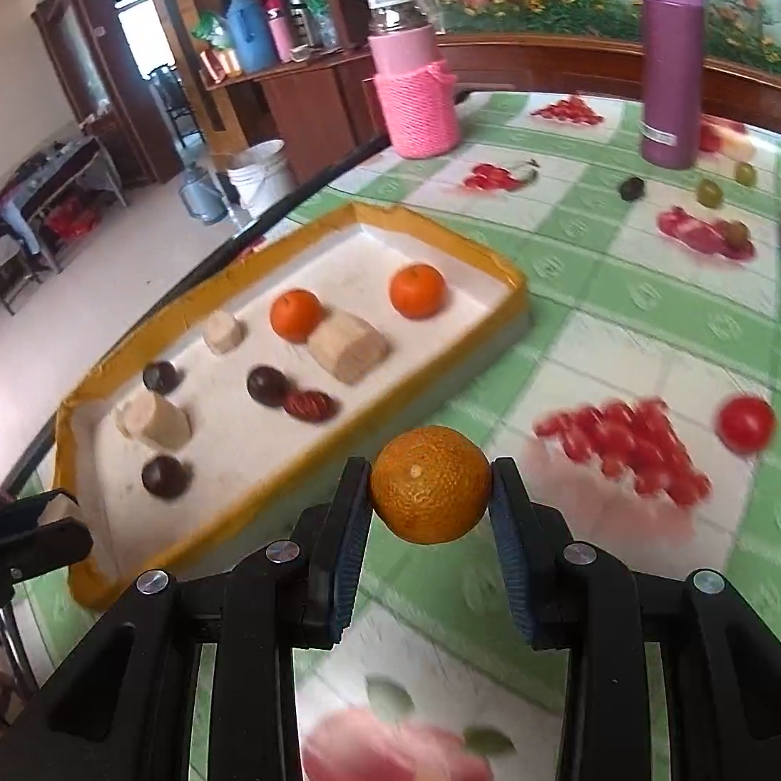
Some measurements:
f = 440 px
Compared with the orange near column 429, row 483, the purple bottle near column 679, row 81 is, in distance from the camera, farther.
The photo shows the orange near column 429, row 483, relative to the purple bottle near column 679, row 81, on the left.
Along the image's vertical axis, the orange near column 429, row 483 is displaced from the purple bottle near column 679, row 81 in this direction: down.
